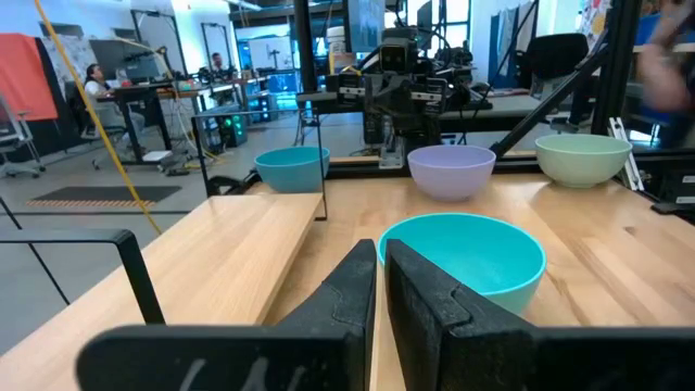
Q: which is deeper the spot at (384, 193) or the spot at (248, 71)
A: The farther one is the spot at (248, 71).
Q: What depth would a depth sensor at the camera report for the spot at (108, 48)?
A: The spot at (108, 48) sits about 3.44 meters away.
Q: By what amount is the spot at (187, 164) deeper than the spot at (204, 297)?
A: 3.43 meters, approximately.
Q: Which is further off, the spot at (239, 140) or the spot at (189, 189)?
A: The spot at (239, 140), by depth.
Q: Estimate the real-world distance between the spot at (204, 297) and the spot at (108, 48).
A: My estimate is 4.16 meters.
